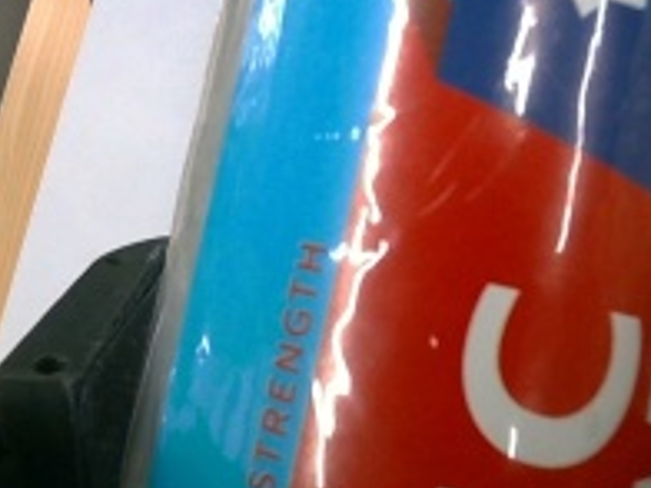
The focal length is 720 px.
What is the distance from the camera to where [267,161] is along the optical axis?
63mm

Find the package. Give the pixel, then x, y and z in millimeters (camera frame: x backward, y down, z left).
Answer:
(496, 257), at (-57, 1, -14)

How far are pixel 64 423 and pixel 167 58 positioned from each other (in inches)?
11.63

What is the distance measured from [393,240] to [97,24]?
36.1cm

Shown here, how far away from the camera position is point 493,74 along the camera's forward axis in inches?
2.29

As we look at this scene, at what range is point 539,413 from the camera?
0.187ft

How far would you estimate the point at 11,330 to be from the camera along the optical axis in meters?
0.366

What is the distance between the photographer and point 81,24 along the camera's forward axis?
41.3 cm

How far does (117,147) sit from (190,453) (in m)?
0.305

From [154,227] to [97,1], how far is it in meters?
0.142

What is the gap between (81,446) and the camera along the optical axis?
0.071 meters

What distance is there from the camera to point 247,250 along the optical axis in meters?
0.063

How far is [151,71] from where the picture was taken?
0.347 metres

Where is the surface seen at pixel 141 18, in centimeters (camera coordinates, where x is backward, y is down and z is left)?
(-35.9, -11.2, 9.2)

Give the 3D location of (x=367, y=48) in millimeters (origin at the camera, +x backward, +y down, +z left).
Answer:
(-60, -16, -3)
